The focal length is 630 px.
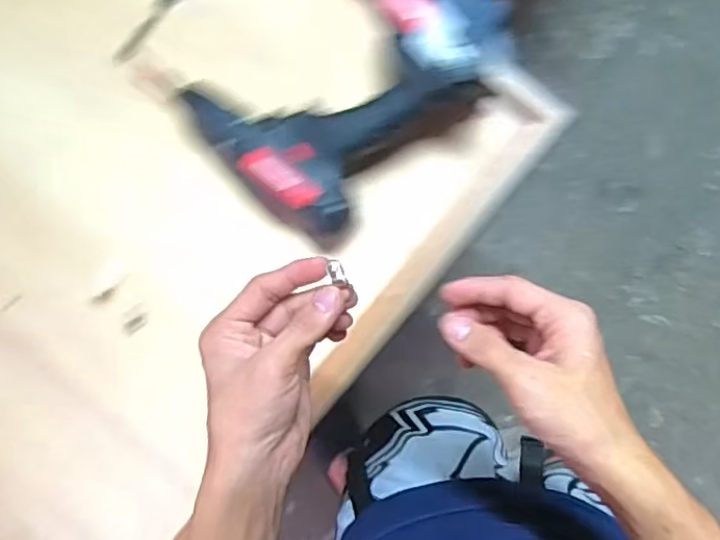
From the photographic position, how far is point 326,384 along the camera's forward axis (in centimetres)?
55.2

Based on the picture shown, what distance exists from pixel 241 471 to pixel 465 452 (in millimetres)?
350

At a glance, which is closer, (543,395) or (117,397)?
(543,395)

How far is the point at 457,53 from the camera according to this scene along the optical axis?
470mm

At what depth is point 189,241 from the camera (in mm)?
630

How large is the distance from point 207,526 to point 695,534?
0.814 feet

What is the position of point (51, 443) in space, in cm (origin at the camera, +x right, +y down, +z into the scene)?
(-28.5, 16.4, 61.4)

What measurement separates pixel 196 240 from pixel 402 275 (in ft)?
0.707

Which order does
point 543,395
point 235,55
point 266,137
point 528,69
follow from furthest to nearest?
1. point 528,69
2. point 235,55
3. point 266,137
4. point 543,395

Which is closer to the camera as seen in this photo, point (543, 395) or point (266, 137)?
point (543, 395)

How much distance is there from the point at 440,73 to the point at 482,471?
1.213 ft

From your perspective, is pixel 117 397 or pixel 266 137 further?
pixel 117 397

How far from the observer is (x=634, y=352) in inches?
49.46

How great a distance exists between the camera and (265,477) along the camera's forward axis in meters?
0.346

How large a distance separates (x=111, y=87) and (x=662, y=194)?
3.460 feet

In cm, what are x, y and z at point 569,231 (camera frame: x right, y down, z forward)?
(43.0, -7.7, 125.7)

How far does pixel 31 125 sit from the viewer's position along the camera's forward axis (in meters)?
0.670

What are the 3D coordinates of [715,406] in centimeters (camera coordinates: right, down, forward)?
(73.4, 28.2, 122.6)

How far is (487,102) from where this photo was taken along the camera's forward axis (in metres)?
0.543

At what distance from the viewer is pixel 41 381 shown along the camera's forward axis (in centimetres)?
61.6

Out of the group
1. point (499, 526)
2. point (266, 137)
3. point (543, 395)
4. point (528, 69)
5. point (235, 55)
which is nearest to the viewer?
point (543, 395)

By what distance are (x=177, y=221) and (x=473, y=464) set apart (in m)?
0.373

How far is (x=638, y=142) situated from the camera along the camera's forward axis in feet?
4.148
